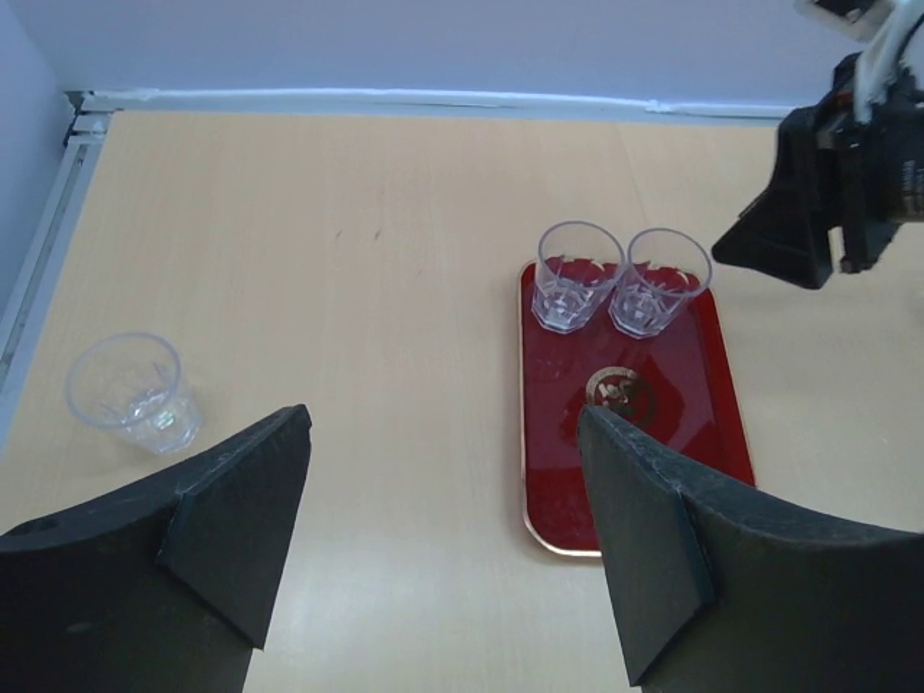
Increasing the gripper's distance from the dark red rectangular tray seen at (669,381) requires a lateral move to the left.
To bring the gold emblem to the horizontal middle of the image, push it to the left.
